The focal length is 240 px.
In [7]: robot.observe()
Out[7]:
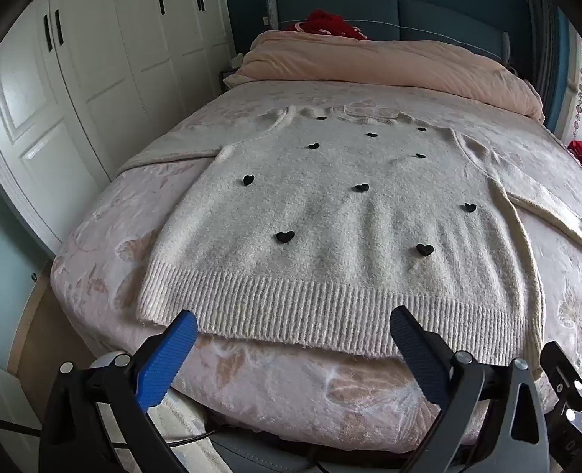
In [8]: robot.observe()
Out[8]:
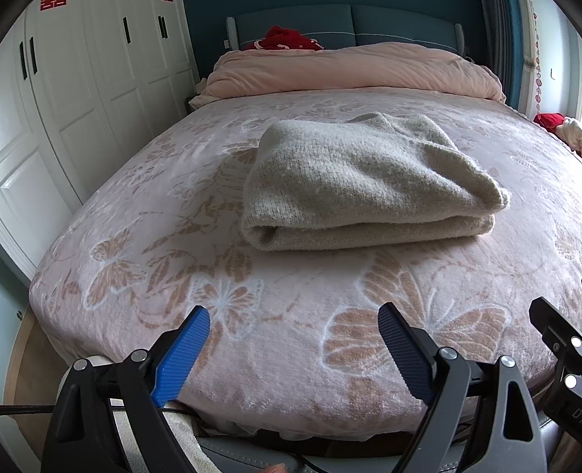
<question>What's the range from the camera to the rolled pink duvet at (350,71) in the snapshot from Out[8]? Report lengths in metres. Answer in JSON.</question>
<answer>{"estimate_m": 0.802}</answer>
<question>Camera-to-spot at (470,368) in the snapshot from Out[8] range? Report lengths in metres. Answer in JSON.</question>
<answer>{"estimate_m": 0.052}</answer>
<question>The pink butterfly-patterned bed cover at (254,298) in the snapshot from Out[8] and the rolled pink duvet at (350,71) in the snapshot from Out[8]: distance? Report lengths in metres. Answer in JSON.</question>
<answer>{"estimate_m": 1.024}</answer>
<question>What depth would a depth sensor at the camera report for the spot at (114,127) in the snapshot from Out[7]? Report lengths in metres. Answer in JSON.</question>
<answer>{"estimate_m": 0.809}</answer>
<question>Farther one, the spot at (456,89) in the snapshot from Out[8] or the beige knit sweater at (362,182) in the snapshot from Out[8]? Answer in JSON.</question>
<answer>{"estimate": "spot at (456,89) in the snapshot from Out[8]"}</answer>
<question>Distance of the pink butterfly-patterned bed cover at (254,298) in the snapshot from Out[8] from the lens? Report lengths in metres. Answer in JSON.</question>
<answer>{"estimate_m": 0.170}</answer>
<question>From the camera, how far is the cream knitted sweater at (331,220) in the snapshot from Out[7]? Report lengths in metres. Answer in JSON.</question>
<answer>{"estimate_m": 0.267}</answer>
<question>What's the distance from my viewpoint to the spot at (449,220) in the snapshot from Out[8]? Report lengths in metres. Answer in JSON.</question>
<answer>{"estimate_m": 0.167}</answer>
